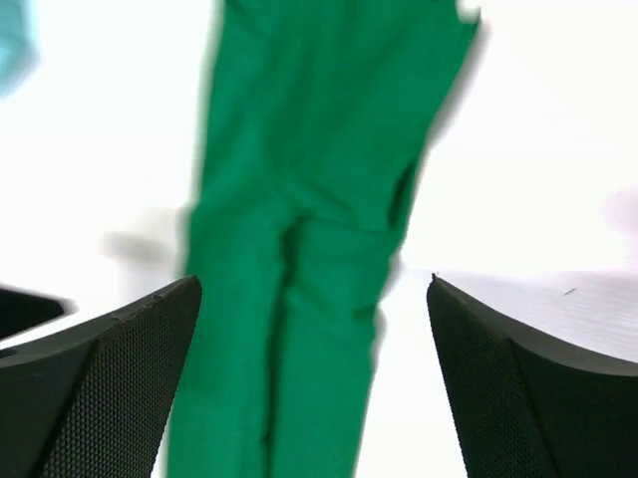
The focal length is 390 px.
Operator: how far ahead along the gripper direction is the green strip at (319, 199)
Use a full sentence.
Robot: The approach-axis offset between the TCP and the green strip at (319, 199) is 127 mm.
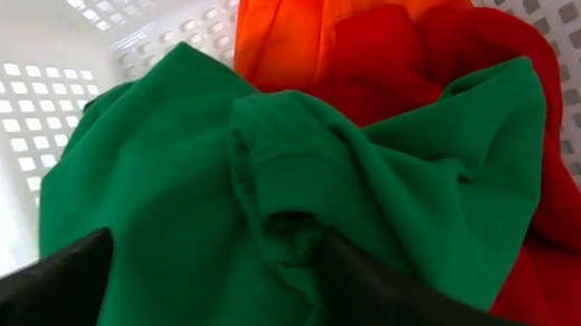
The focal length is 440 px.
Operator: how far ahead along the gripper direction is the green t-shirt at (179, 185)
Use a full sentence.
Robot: The approach-axis offset between the TCP and the green t-shirt at (179, 185) is 18 mm.
